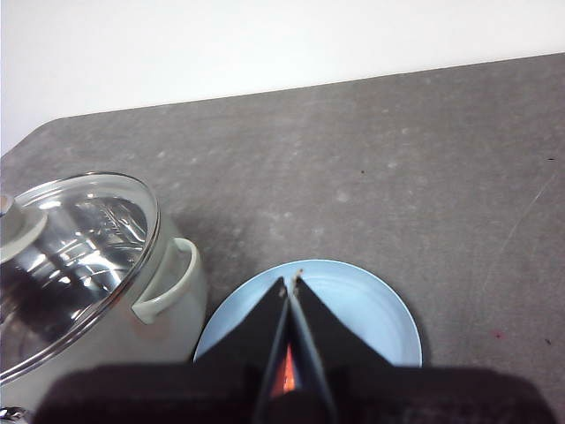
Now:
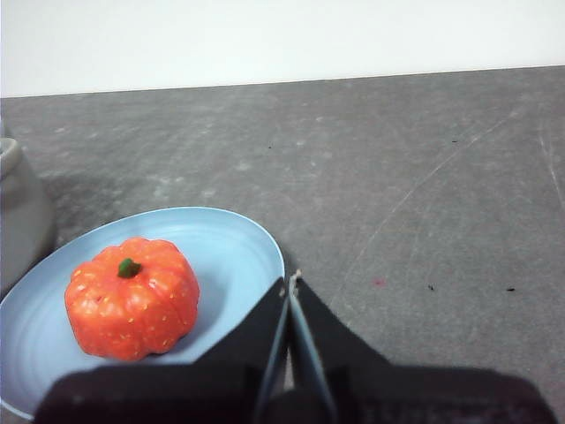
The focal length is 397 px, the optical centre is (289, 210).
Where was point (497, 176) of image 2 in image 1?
out of view
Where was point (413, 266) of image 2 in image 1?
[528, 317]
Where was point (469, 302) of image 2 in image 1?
out of view
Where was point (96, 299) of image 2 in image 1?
hidden
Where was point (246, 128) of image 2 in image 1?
[334, 147]
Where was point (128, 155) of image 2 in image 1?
[233, 185]
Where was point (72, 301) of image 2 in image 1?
hidden
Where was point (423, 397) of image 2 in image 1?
on the gripper
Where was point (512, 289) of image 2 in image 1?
out of view
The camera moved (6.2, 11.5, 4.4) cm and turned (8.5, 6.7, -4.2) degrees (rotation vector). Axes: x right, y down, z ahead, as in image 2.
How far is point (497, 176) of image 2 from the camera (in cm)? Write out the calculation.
Match in image 1: out of view, so can't triangulate
Estimated depth ≈ 39.8 cm
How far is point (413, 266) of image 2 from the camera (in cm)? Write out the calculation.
Match in image 1: (528, 317)
Lens distortion: small
Corrected for the turn = (528, 317) rotated by (-8.5, -6.7, 4.2) degrees = (469, 390)
Disparity in y = 390 − 266 = 124 px
Pixels from centre = 390 − 210 = 180 px
Depth = (focal length × move down − pixels from centre × move ahead) / disparity = (397 × 11.5 − 180 × 4.4) / 124 = (4565.5 − 792) / 124 = 3773.5 / 124 = 30.4 cm
